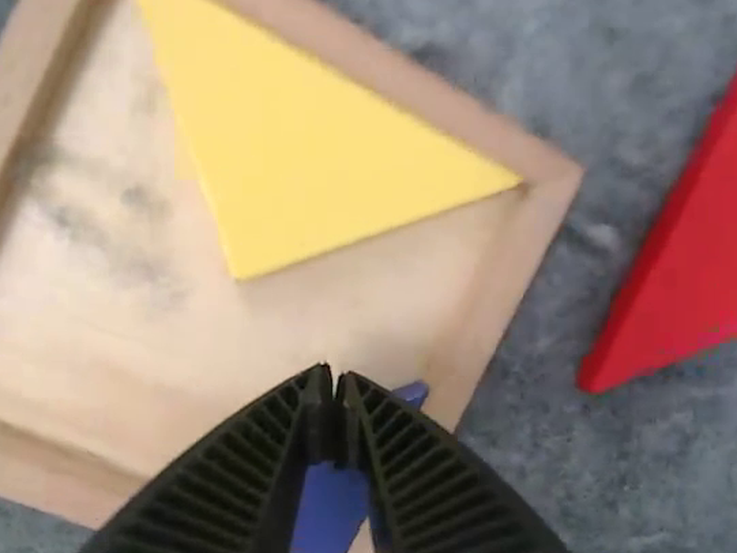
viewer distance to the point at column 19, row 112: 12.9 centimeters
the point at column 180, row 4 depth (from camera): 12.9 centimeters
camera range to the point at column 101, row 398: 13.9 centimeters
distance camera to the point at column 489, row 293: 14.9 centimeters
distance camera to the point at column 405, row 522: 8.9 centimeters
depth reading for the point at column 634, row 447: 16.9 centimeters
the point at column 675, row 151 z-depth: 16.0 centimeters
